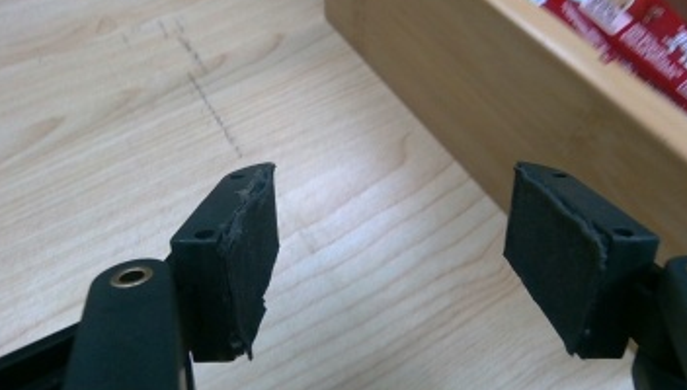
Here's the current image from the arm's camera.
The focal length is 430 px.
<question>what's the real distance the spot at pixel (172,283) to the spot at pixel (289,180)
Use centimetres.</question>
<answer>11.6 cm</answer>
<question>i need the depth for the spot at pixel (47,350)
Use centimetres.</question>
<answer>6.6 cm</answer>
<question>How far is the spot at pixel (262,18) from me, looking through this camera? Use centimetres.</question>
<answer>24.4 cm</answer>
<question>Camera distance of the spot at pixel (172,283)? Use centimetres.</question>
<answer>7.0 cm</answer>
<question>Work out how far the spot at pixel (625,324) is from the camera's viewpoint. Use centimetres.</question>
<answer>7.3 cm</answer>
